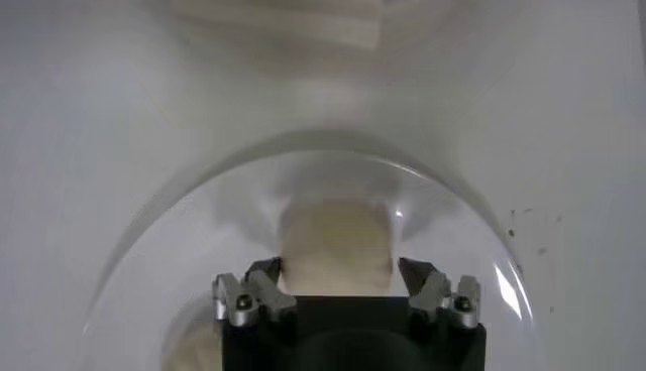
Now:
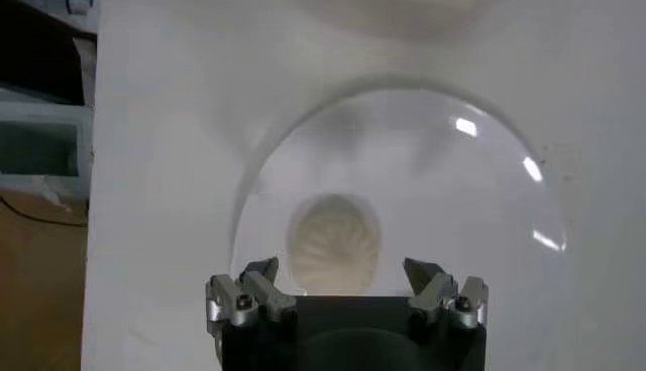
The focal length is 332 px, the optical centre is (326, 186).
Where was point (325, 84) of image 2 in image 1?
[216, 148]
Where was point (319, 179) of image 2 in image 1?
[202, 278]
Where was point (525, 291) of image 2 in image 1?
out of view
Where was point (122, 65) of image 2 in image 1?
out of view
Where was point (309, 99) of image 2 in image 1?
[195, 168]
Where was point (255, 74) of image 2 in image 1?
[123, 137]
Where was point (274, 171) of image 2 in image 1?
[133, 274]
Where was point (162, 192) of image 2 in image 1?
out of view
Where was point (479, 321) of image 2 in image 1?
on the gripper
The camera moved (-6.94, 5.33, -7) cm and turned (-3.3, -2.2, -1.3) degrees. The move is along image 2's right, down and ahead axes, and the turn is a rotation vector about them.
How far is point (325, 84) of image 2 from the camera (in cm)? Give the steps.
Match in image 1: (216, 148)
Lens distortion: small
Without the rotation = (216, 148) rotated by (3.3, 2.2, 1.3) degrees = (230, 127)
Disparity in x = 230 - 325 = -95 px
Pixels from centre = 230 - 326 = -96 px
Depth = (focal length * move right - pixels from centre * move ahead) / disparity = (332 * (-6.94) - (-96) * (-7)) / (-95) = (-2304.08 - 672) / (-95) = -2976.08 / (-95) = 31.3 cm
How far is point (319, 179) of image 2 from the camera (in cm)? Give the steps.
Match in image 1: (202, 278)
Lens distortion: small
Without the rotation = (202, 278) rotated by (3.3, 2.2, 1.3) degrees = (216, 254)
Disparity in x = 216 - 319 = -103 px
Pixels from centre = 216 - 326 = -110 px
Depth = (focal length * move right - pixels from centre * move ahead) / disparity = (332 * (-6.94) - (-110) * (-7)) / (-103) = (-2304.08 - 770) / (-103) = -3074.08 / (-103) = 29.8 cm
